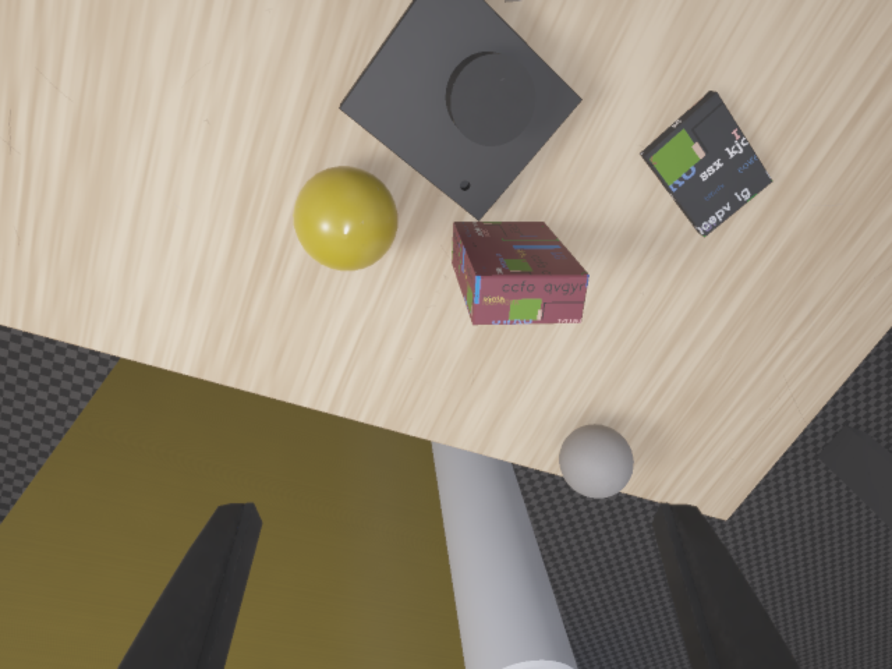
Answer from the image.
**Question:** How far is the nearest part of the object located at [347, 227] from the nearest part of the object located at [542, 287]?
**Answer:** 0.029 m

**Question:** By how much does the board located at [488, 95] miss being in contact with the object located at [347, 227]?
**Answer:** 0.013 m

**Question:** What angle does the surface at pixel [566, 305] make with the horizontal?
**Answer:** 0 deg

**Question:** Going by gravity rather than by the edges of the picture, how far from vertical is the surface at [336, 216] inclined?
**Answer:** 68 deg

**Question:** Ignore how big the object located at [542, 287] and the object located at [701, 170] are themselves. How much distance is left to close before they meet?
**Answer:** 0.054 m

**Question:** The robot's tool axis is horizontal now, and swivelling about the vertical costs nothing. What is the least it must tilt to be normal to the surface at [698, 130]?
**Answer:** 90 deg

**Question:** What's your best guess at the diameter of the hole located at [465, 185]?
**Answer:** 0.005 m

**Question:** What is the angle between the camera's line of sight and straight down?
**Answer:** 30 deg

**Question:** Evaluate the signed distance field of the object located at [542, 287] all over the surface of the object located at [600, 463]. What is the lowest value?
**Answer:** 0.104 m

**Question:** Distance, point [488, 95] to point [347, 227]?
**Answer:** 0.076 m

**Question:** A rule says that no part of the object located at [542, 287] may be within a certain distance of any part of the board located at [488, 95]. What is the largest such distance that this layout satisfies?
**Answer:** 0.005 m

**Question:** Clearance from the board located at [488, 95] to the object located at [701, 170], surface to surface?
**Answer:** 0.045 m

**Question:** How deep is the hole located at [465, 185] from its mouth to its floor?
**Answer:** 0.006 m

